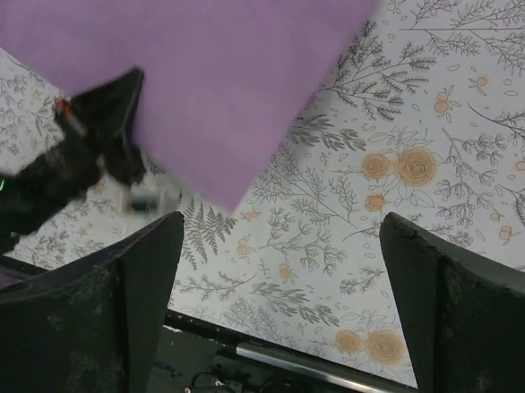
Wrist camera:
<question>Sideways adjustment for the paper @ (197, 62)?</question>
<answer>left by 9.3 cm</answer>
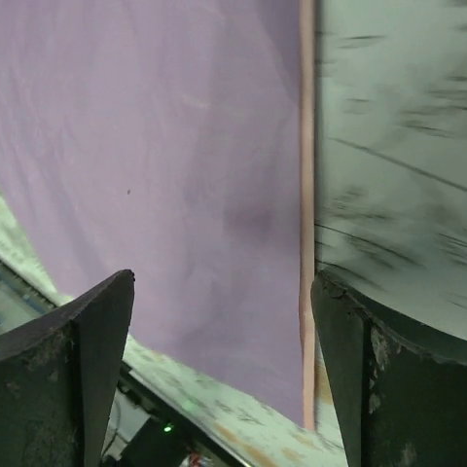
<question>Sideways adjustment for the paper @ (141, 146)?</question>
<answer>left by 3.5 cm</answer>
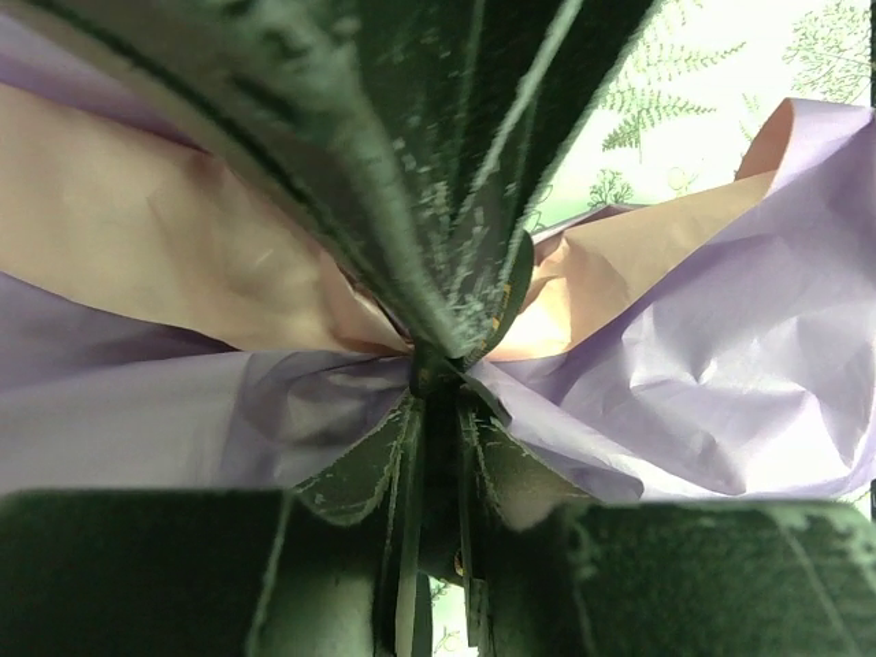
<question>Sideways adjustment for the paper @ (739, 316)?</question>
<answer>right by 8.1 cm</answer>
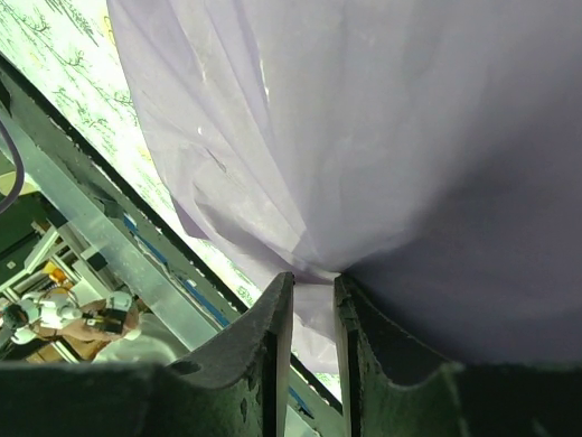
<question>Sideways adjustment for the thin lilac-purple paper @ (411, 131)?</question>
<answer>right by 1.9 cm</answer>
